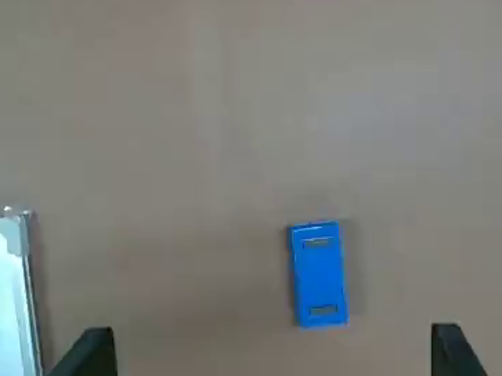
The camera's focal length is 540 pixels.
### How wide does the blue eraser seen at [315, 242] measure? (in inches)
Just about 2.1 in.

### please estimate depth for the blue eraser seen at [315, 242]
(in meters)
I'd say 0.568 m.

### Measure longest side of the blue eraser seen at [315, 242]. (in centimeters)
About 11.0 cm.

